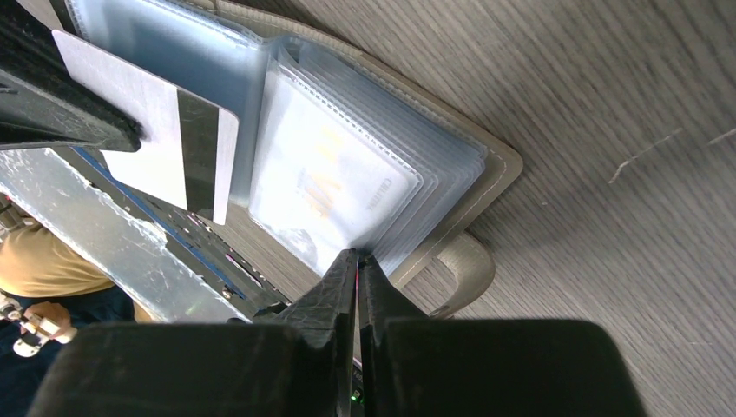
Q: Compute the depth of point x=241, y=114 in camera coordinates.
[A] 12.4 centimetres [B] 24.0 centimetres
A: [A] 12.4 centimetres
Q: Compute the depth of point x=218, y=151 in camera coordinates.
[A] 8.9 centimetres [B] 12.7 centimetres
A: [B] 12.7 centimetres
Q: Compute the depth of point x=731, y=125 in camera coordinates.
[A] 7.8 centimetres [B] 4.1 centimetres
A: [A] 7.8 centimetres
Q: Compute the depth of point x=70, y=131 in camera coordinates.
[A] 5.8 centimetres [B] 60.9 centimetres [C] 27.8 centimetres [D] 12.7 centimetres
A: [D] 12.7 centimetres
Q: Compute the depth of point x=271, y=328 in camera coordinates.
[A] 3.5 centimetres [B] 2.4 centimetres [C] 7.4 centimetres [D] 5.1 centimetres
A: [A] 3.5 centimetres
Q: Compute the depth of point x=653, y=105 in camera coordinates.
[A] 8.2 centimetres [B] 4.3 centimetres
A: [A] 8.2 centimetres
